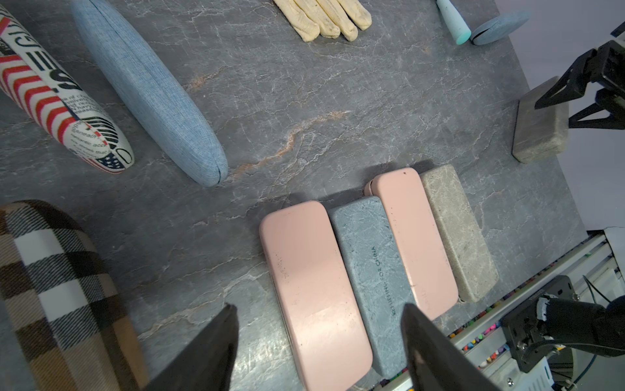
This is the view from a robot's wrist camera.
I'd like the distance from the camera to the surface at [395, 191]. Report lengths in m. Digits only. 0.257
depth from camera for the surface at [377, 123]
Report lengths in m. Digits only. 0.312
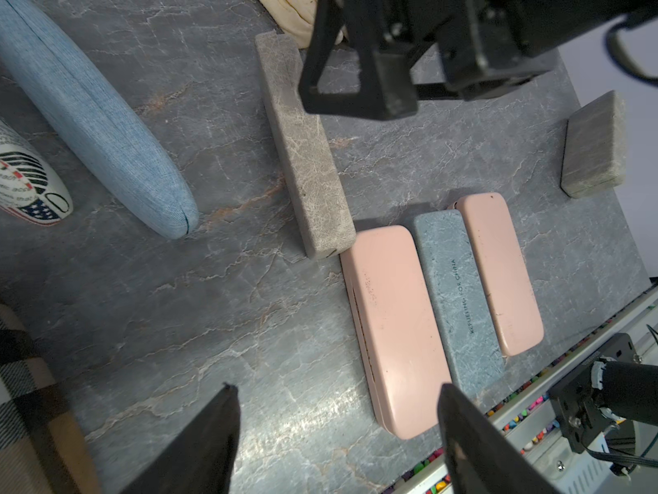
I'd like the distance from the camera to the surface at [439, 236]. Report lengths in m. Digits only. 0.268
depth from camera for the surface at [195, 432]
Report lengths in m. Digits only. 0.078
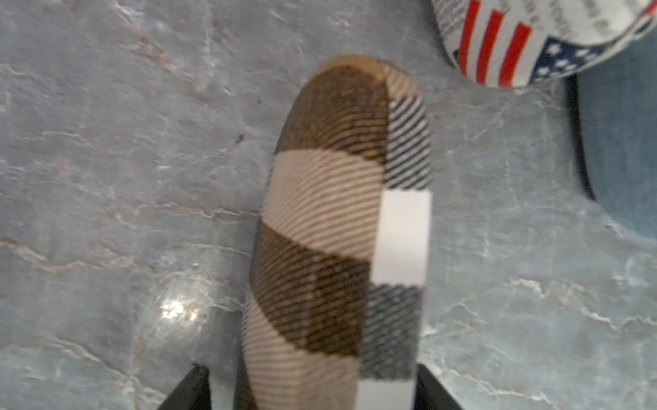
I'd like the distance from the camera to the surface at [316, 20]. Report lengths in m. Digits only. 0.111
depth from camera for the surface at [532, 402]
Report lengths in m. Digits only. 0.134
